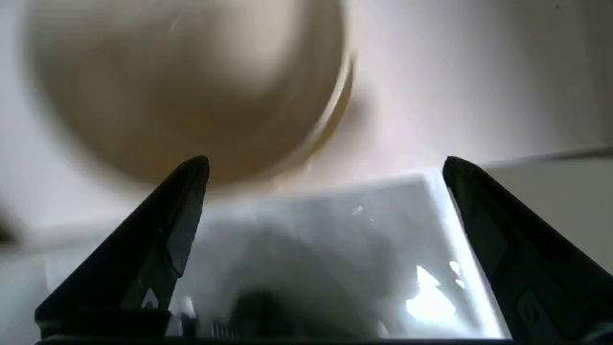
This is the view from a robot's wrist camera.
- camera range to the spot at (253, 310): 639 mm.
